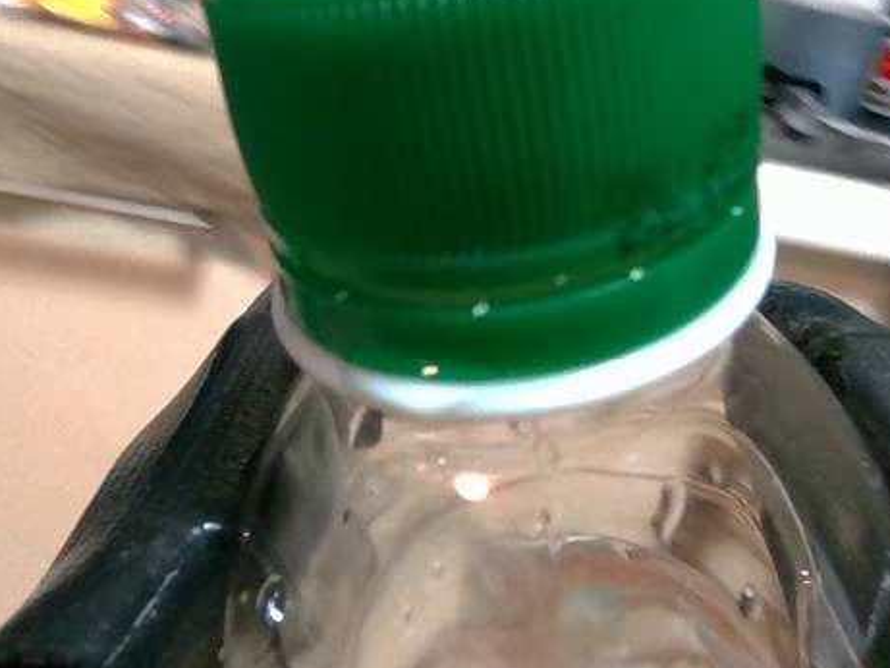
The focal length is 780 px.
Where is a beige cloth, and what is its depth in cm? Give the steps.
Position in the image: (43, 101)
Edges: (74, 187), (100, 33)
Apparent span = √((100 − 74)² + (187 − 33)²) = 156 px
Actual span ≈ 8.9 cm
Distance = focal length × actual span / apparent span = 780 × 8.9 / 156 = 44.5 cm
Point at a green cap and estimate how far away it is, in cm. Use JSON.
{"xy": [493, 85], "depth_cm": 6.7}
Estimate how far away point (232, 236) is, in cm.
46.1
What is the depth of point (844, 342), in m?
0.07
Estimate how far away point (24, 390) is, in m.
0.51
